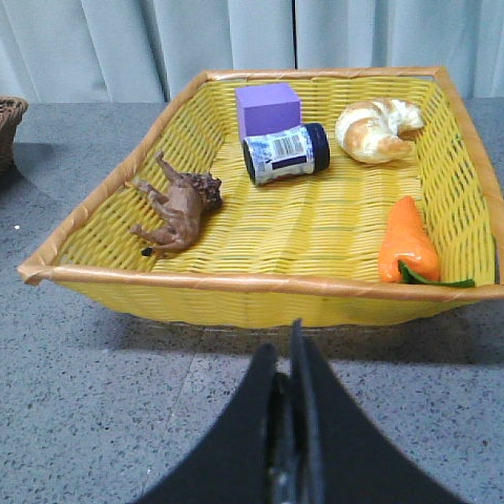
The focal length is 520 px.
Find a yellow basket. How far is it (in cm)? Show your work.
Pixel: (287, 252)
Edge pixels: (83, 201), (501, 194)
Size in pixels = sqrt((501 - 83)**2 + (201 - 194)**2) = 418 px
Physical size ~ 30.0 cm
Distance from the camera = focal length * physical size / size in pixels = 520 * 30.0 / 418 = 37.3 cm
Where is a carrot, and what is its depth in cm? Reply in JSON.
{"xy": [405, 244], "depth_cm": 34.6}
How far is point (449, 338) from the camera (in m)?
0.342
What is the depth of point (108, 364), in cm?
34.2
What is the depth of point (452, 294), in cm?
27.8
